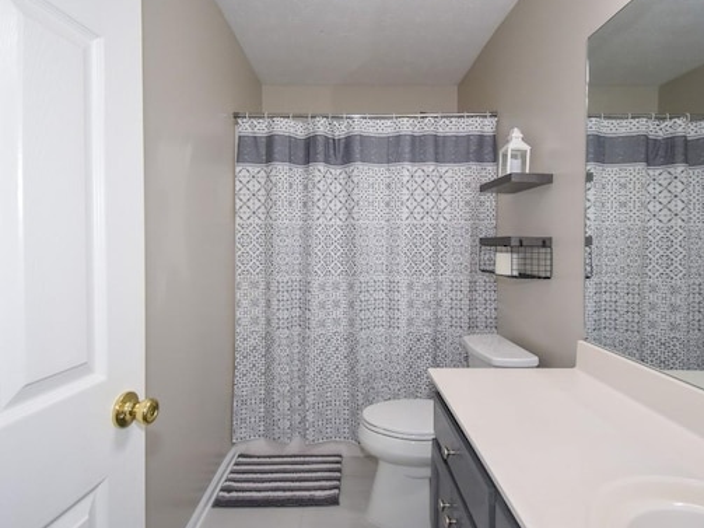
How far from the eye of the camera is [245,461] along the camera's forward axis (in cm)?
214

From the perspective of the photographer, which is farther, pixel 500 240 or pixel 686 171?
pixel 500 240

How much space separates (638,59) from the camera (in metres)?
1.07

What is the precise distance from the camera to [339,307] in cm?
212

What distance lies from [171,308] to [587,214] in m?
1.50

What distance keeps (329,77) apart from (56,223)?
7.71 ft

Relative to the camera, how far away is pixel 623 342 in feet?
3.71

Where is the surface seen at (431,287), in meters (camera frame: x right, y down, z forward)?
(0.44, 0.13, 2.10)

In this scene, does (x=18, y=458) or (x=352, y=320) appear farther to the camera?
(x=352, y=320)

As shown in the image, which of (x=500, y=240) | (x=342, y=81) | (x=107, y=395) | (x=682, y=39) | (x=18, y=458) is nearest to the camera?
(x=18, y=458)

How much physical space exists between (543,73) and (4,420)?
1901mm

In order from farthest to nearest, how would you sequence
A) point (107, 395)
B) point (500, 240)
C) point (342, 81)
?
point (342, 81) > point (500, 240) > point (107, 395)

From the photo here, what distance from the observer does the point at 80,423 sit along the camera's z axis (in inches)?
23.5

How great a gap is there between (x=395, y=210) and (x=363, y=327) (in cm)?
67

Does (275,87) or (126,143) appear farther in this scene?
(275,87)

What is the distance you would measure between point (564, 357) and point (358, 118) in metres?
1.53

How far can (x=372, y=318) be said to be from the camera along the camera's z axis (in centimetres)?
211

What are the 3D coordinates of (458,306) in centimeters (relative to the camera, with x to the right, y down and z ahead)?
(58, 23, 209)

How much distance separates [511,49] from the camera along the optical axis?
1.85 meters

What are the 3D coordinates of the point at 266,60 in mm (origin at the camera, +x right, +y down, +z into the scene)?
(-531, -1258, 2314)

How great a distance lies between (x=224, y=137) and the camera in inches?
76.4

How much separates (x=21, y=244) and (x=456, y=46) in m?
2.31

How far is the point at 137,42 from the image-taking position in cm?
73
